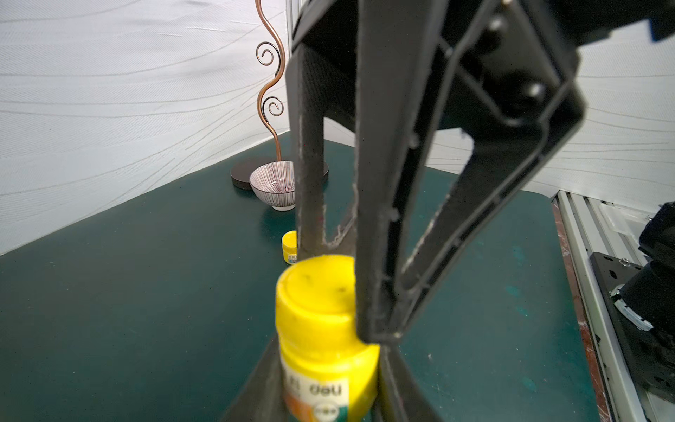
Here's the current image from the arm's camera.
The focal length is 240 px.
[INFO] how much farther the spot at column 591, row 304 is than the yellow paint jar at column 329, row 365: 23.8 cm
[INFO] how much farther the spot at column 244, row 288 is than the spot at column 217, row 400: 9.3 cm
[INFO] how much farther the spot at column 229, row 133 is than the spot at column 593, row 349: 35.2 cm
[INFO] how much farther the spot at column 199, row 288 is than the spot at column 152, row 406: 9.7 cm
